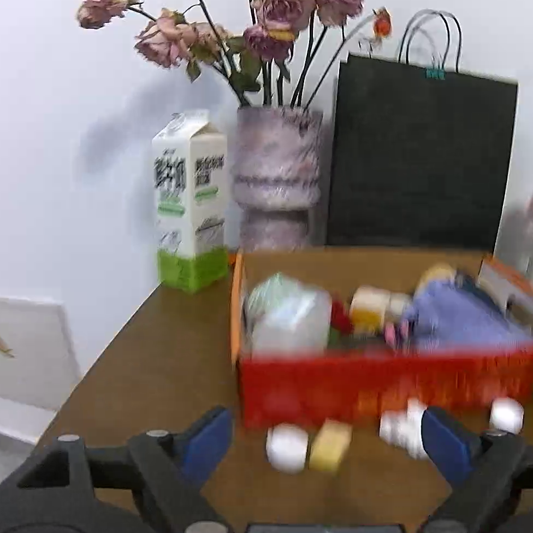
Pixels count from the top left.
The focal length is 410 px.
What's the minimum gripper opening that fits around the white ball? (Unit: inches) Tell me briefly. Answer: Roughly 1.2 in.
In this image, which is closer: the white bottle or the milk carton? Tell me briefly. Answer: the white bottle
Which of the black bag or the purple cloth is the shorter distance from the camera? Tell me briefly. Answer: Closer: the purple cloth
Which of these two is further from the camera: the table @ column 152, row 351, the yellow block? Tell me briefly. Answer: The table.
